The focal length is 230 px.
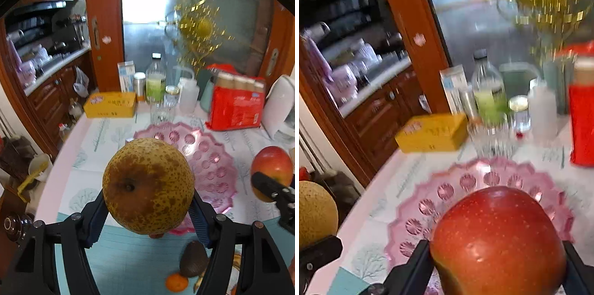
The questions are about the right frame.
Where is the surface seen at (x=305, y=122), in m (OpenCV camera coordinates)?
(-0.892, -0.186, 1.240)

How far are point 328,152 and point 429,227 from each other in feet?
4.07

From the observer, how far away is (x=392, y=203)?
0.50 metres

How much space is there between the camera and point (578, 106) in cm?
34.1

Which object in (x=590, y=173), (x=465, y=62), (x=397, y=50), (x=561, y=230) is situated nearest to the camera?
(x=561, y=230)

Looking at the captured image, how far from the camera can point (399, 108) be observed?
1.67m

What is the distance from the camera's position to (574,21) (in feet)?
1.32

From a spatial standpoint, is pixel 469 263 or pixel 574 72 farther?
pixel 574 72

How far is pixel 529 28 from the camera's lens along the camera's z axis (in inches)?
19.14

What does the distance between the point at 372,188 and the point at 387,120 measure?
3.503ft

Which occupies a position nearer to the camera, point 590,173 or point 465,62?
point 590,173

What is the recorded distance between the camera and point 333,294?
35.9 centimetres

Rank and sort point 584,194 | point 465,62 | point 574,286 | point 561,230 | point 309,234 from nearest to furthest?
1. point 574,286
2. point 309,234
3. point 561,230
4. point 584,194
5. point 465,62

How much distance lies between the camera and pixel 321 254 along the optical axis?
13.5 centimetres

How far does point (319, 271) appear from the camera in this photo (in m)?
0.42

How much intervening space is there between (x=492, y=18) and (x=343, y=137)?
99.5 cm

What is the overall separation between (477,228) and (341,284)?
43.7 centimetres

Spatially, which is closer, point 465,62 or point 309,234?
point 309,234

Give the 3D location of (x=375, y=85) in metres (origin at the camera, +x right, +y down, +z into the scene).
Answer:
(-0.486, -0.419, 1.453)

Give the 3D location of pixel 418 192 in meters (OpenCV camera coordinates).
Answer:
(-0.051, 0.078, 0.398)

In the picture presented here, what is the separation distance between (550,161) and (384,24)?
222.9 centimetres

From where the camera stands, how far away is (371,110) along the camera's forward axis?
1.45 m

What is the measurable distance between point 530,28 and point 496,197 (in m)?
0.53
